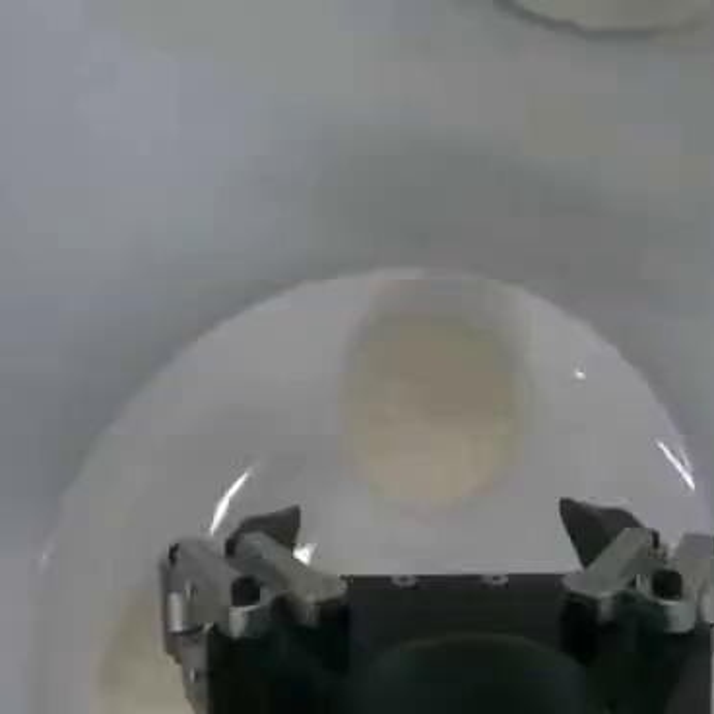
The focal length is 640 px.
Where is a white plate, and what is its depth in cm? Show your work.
Pixel: (220, 449)
Edges: (48, 544), (632, 370)
Span in pixels = √((632 - 48)² + (544 - 370)²) = 609 px
True span ≈ 25.7 cm
Distance from the camera = focal length · true span / span in pixels = 640 · 25.7 / 609 = 27.0 cm
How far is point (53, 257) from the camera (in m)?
0.256
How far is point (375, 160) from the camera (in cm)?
29.5
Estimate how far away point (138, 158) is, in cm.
26.6
